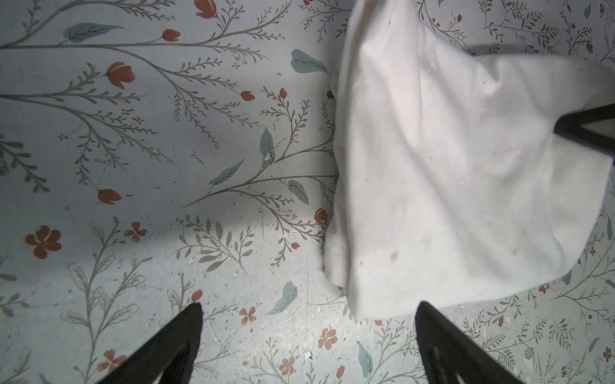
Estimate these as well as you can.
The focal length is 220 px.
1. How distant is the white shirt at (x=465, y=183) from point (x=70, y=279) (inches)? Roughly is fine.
12
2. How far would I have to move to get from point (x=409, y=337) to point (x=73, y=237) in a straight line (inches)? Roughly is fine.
10
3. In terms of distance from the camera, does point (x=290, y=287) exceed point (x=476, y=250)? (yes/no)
no
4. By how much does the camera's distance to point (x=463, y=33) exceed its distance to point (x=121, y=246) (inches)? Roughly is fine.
4
